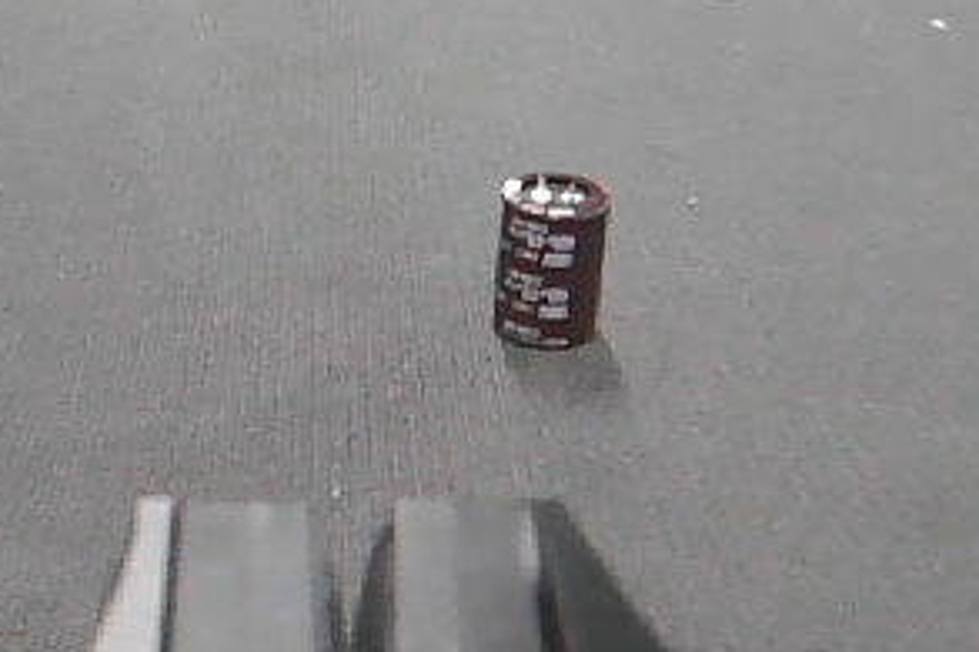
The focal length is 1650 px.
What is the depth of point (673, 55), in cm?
69.1
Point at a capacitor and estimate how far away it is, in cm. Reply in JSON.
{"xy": [552, 265], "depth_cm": 44.9}
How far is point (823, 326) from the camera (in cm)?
48.0
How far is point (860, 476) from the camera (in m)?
0.411
